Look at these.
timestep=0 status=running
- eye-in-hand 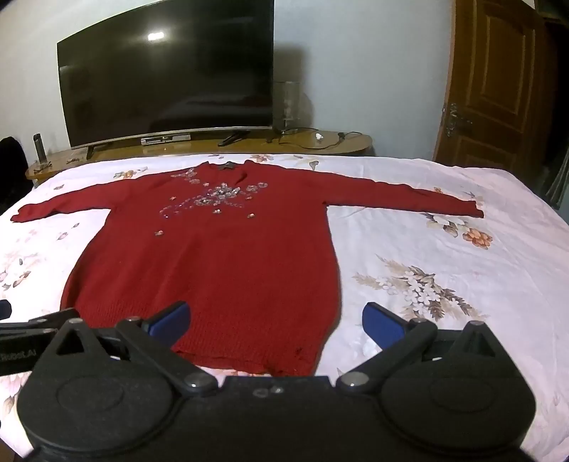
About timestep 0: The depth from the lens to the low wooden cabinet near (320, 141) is 45 inches.
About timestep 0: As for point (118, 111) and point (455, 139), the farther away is point (455, 139).
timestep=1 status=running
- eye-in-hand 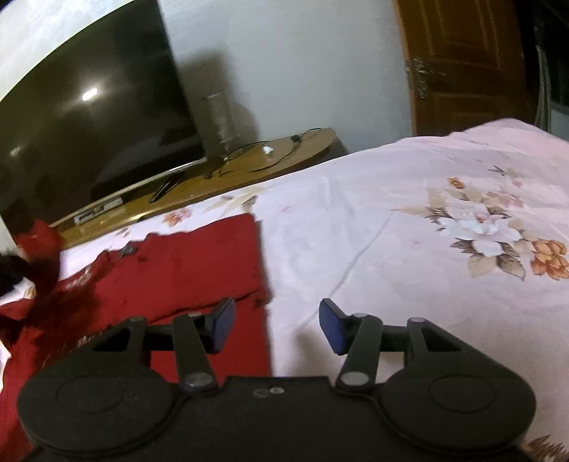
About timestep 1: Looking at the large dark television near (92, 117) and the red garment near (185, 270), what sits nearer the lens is the red garment.
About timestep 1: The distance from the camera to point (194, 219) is 18 inches.
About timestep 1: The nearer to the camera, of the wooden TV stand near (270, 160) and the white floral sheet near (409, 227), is the white floral sheet.
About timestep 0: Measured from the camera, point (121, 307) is 11 inches away.
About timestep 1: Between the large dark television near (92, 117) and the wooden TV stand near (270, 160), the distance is 27 inches.
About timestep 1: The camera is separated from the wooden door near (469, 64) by 33 inches.
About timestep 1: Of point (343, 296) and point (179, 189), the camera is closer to point (343, 296).
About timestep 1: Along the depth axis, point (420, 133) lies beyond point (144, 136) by 11 inches.
